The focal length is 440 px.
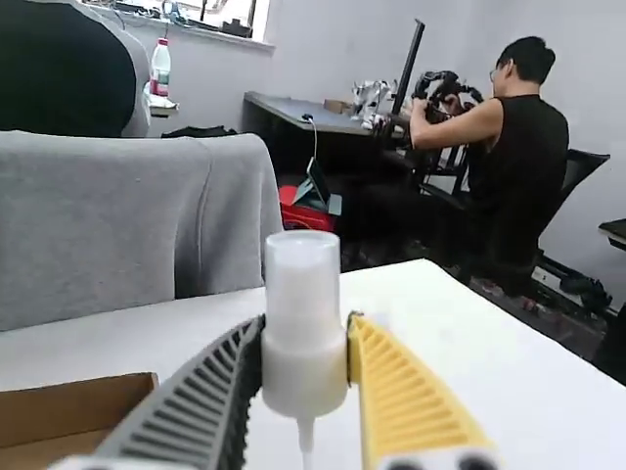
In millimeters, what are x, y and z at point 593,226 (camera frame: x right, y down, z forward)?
(1646, -63, 2618)

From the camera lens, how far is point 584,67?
102.09 inches

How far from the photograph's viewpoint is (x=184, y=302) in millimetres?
576

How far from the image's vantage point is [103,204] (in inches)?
18.70

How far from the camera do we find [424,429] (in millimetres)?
85

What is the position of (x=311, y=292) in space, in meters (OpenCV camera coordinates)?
(-0.001, 0.014, 0.113)

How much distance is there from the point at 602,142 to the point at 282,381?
298.9 cm

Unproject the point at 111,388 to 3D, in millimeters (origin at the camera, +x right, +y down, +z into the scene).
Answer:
(-170, 126, 371)

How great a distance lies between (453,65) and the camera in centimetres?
343.7

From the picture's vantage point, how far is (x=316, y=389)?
0.116 metres

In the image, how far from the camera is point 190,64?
2579 mm

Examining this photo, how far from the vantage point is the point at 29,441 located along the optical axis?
14.21 inches

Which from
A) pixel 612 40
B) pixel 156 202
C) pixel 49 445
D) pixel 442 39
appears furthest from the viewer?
pixel 442 39

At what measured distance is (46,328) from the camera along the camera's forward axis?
0.490 meters

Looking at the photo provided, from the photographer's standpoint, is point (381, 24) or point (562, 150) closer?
point (562, 150)

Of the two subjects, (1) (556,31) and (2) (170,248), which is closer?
(2) (170,248)

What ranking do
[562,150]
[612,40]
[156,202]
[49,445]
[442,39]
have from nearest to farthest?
[49,445]
[156,202]
[562,150]
[612,40]
[442,39]

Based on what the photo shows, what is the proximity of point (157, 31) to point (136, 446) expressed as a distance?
2731 mm

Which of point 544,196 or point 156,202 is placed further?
point 544,196

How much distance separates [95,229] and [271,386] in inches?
17.05

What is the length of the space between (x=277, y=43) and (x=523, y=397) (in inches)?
106.88

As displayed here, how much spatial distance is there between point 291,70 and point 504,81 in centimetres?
161.2

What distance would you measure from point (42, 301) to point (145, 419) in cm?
48.2
